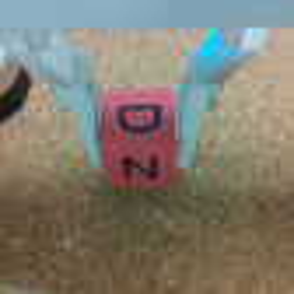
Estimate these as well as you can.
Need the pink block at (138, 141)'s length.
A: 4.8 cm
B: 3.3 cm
A
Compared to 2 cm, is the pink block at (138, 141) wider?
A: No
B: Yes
B
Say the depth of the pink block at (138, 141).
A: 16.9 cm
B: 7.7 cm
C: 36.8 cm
A
